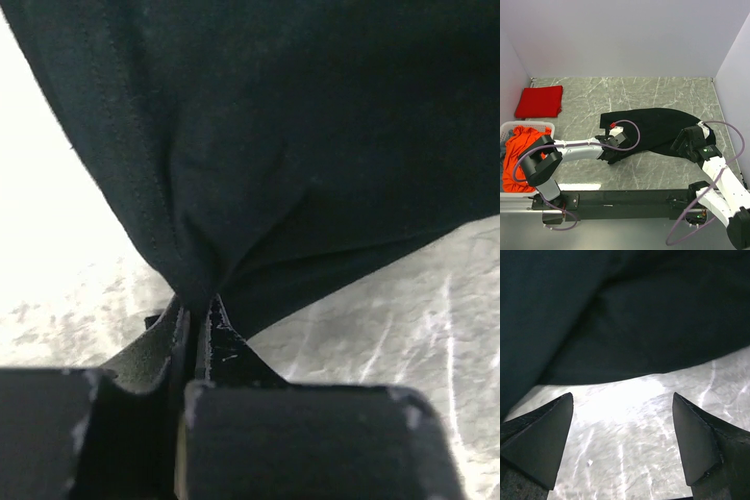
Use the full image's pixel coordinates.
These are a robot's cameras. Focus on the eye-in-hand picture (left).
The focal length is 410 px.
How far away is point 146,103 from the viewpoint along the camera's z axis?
128mm

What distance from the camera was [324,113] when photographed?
0.132 m

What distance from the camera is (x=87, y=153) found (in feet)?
0.429

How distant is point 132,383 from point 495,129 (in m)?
0.133

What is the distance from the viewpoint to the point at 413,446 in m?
0.031

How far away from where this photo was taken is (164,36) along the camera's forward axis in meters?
0.120

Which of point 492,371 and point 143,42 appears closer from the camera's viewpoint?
point 143,42

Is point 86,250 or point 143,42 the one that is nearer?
point 143,42

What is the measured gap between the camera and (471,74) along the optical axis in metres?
0.130

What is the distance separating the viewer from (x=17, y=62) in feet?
0.392

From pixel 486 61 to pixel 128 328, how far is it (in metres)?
0.150

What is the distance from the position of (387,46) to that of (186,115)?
0.064m

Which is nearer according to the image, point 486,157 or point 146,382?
point 146,382

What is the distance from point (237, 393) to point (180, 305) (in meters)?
0.094

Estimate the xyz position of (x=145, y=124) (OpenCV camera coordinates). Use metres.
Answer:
(-0.034, -0.041, 0.130)

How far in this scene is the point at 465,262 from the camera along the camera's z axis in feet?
0.507

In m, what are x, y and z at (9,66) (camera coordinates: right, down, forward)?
(-0.074, -0.057, 0.119)
